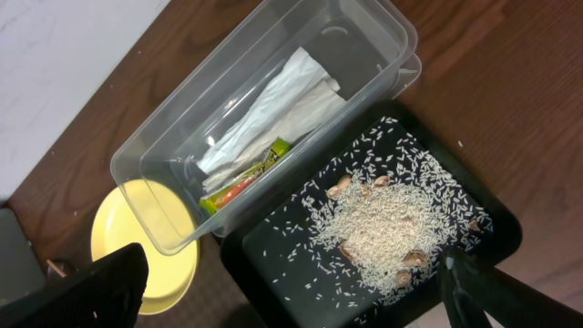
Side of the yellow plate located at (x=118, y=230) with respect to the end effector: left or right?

Easy: left.

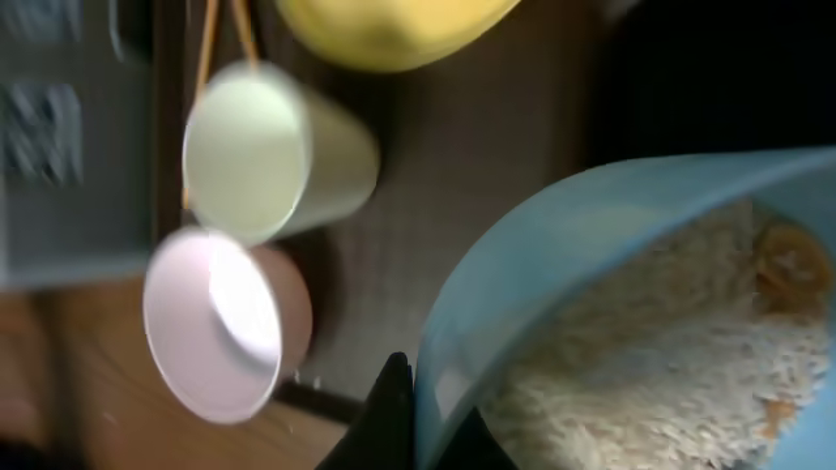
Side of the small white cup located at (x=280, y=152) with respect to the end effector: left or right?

Easy: left.

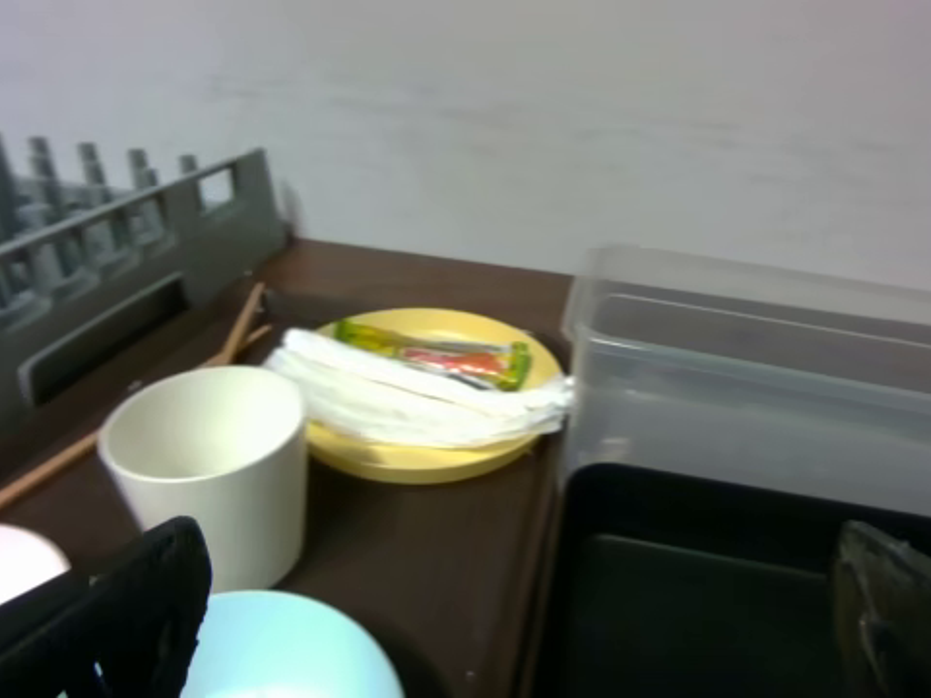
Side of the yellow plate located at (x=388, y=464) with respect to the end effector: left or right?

Easy: left.

